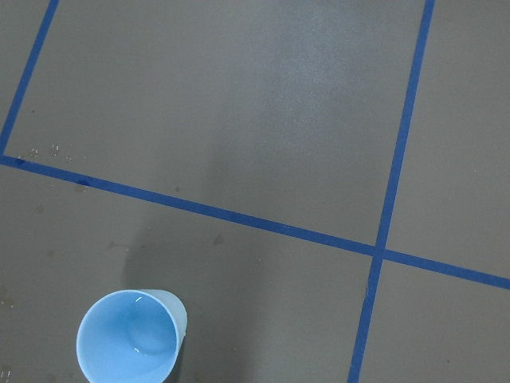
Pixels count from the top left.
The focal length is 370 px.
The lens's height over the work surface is 365 mm.
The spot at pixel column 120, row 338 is 25 mm above the work surface.
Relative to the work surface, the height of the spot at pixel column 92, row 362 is 73 mm.
